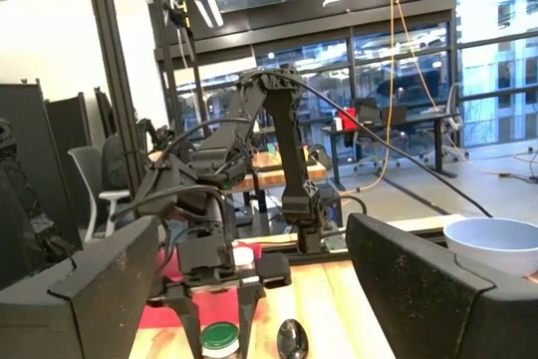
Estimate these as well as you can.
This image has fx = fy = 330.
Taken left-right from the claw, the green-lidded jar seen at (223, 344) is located 1.8cm left.
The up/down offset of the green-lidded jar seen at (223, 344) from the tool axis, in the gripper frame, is 25.5cm down.
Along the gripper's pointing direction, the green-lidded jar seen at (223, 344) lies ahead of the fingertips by 18.6cm.
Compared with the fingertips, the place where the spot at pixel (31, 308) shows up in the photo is lower.
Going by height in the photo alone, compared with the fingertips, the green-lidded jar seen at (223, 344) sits lower.
